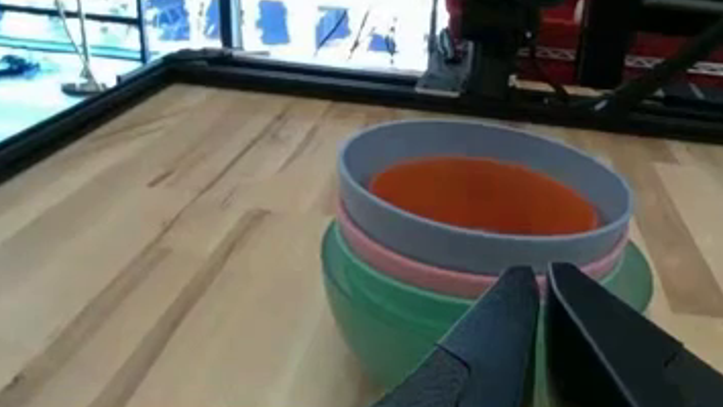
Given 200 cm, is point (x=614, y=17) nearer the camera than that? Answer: Yep
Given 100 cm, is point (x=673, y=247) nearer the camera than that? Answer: Yep
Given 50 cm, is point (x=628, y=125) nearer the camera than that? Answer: Nope
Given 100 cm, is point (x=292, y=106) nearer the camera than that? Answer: Yep
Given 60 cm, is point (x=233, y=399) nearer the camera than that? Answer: Yep
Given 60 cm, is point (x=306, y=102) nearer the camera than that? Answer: Nope
